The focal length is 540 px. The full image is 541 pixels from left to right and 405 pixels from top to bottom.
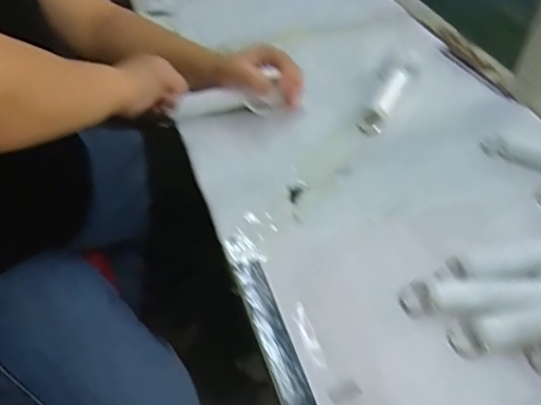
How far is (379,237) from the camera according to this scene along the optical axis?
518 mm

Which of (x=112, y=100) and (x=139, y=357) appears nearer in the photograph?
(x=112, y=100)

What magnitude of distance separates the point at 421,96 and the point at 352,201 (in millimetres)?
194

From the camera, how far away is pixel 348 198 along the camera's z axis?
0.558 meters

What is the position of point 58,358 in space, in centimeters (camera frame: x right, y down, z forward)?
(-24.2, 17.9, 61.2)

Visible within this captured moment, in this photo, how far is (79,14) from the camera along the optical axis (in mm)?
694

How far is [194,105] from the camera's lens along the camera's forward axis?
631 millimetres

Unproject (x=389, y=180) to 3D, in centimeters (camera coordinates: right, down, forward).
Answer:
(12.6, -2.4, 57.5)

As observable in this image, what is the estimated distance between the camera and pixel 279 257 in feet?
1.663

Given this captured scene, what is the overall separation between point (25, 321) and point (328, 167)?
387mm

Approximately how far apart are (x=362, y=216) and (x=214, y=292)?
54.2 cm

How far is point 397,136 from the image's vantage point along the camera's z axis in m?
0.617

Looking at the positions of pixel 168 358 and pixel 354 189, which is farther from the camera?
pixel 168 358

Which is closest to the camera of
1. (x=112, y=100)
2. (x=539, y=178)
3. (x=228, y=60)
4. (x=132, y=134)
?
(x=112, y=100)

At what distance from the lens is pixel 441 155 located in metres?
0.593

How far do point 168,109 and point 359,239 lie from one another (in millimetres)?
269

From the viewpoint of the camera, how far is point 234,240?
0.519 meters

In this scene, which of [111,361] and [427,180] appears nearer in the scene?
[427,180]

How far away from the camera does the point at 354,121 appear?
2.118 ft

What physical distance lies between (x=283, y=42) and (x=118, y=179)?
32.5 centimetres

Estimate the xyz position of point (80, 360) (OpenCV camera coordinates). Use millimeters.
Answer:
(-219, 182, 617)

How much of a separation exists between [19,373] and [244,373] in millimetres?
564

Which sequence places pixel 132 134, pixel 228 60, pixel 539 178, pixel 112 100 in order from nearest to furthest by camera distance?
pixel 112 100 < pixel 539 178 < pixel 228 60 < pixel 132 134
